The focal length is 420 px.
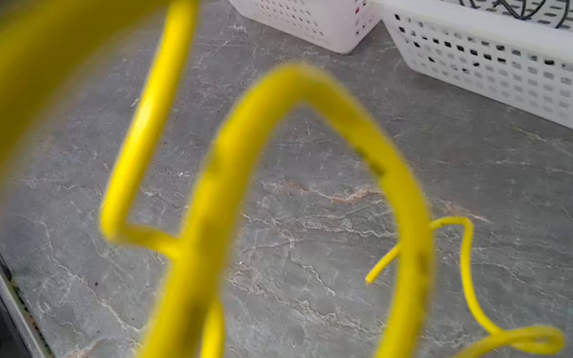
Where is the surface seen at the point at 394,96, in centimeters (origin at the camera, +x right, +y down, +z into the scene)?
(10.0, -7.1, 40.3)

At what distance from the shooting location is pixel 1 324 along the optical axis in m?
0.397

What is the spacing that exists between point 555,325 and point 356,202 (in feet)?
0.512

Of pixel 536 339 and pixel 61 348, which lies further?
pixel 61 348

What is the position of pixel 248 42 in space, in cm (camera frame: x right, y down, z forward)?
(-4.8, -15.6, 53.2)

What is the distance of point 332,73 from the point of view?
1.477 feet

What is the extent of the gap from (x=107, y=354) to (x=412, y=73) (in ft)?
1.200

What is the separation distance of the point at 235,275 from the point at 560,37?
0.267m

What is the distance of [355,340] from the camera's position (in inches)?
11.38

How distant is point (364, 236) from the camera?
0.332 meters

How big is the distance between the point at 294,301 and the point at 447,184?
0.482 feet

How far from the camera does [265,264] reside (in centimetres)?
34.7

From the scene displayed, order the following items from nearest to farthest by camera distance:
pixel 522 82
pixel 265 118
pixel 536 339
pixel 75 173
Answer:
pixel 265 118 < pixel 536 339 < pixel 522 82 < pixel 75 173

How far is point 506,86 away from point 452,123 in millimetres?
53

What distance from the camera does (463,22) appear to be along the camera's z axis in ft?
0.877

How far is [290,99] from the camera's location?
2.53 inches

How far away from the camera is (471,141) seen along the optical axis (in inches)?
13.72

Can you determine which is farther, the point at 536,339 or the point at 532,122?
the point at 532,122

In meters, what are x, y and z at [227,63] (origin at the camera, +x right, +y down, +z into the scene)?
(-0.072, -0.131, 0.524)

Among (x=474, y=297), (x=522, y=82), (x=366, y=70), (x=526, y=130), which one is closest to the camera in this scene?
(x=474, y=297)

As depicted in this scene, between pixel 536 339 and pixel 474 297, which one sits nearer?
pixel 536 339

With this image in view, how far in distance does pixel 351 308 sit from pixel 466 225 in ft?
0.326

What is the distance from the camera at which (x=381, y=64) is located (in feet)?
1.420
